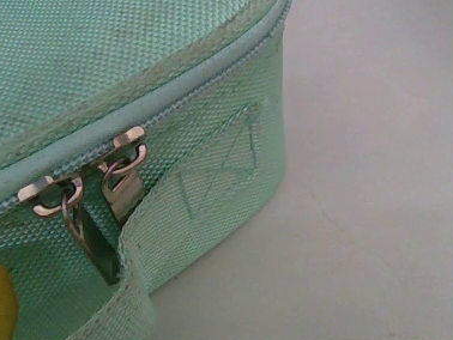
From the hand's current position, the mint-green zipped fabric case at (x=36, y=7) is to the left.
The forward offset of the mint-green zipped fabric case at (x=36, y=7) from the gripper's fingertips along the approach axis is 5.5 cm.
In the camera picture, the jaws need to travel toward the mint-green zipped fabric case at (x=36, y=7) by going up.
